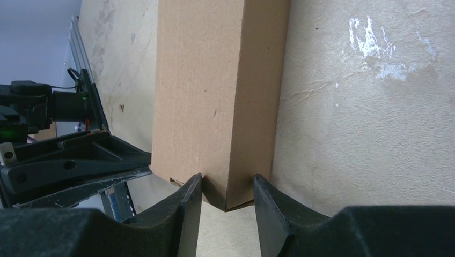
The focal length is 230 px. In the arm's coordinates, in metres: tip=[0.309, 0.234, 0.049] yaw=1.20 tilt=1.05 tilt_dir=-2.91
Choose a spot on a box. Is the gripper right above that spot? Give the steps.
Box: pixel (221, 42)
Spot straight below the gripper: (228, 172)
Offset right in the picture ~ 0.004 m
Offset up in the picture ~ 0.078 m
Picture right, in the arm's axes = (cos(yaw), sin(yaw)) = (cos(1.20), sin(1.20)) = (0.362, 0.932)
Picture up, in the arm's axes = (-sin(yaw), cos(yaw)) = (-0.932, 0.362)
Move = offset right * picture right + offset up * picture up = 0.004 * (0.362, 0.932) + 0.078 * (-0.932, 0.362) = (-0.071, 0.032) m
Goal = tip + move = (0.309, 0.234) + (-0.071, 0.032) = (0.238, 0.266) m
Length of the move = sqrt((-0.071)**2 + 0.032**2) = 0.078 m
Lined up (within 0.02 m)? 0.078 >= 0.02, so no
